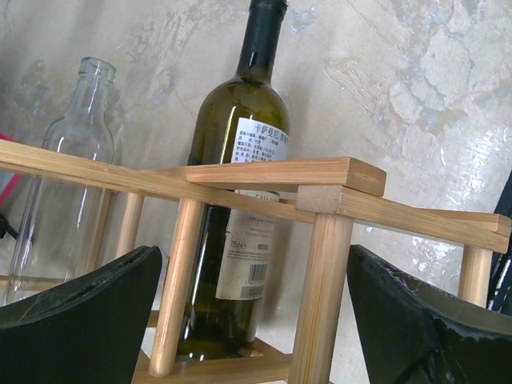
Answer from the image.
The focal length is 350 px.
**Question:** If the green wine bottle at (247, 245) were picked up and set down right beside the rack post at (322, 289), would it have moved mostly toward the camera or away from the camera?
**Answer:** toward the camera

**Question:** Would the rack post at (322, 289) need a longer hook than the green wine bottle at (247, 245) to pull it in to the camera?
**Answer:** no

